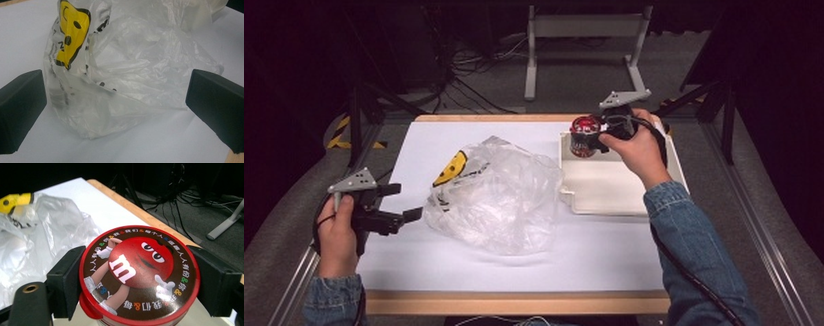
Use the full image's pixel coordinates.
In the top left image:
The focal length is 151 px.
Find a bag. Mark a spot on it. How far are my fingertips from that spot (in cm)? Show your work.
Where the fingertips would meet: pixel (119, 82), depth ≈ 11.2 cm
Bag: pixel (122, 76), depth ≈ 20.7 cm
Forward = object depth - fingertip depth = 20.7 - 11.2 = 9.5 cm
Right of the fingertips ≈ 1.2 cm
Down from the fingertips ≈ -0.6 cm
Distance = √(forward² + right² + down²) = √(9.5² + 1.2² + (-0.6)²) = 9.6 cm
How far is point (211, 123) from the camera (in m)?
0.074
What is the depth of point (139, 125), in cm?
22.6
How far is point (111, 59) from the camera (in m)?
0.294
